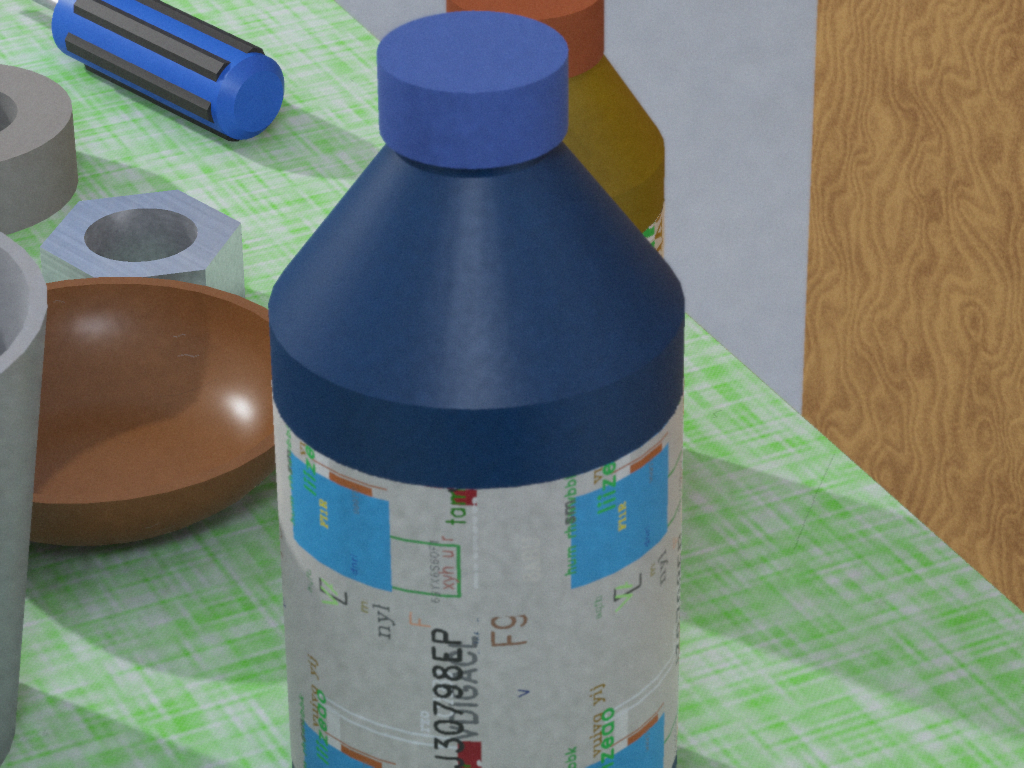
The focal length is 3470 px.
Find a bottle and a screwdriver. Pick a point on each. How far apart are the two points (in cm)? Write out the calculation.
Bottle: at (479, 434), depth ≈ 53.8 cm
Screwdriver: at (173, 62), depth ≈ 84.1 cm
Gap across the image ≈ 11.5 cm
Depth gap = 84.1 − 53.8 = 30.3 cm
Distance = √(gap across the image² + depth gap²) = √(11.5² + 30.3²) = 32.4 cm
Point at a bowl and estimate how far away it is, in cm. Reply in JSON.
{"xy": [148, 408], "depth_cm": 72.7}
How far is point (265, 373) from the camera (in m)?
0.719
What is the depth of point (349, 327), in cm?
54.3
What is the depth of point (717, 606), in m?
0.670
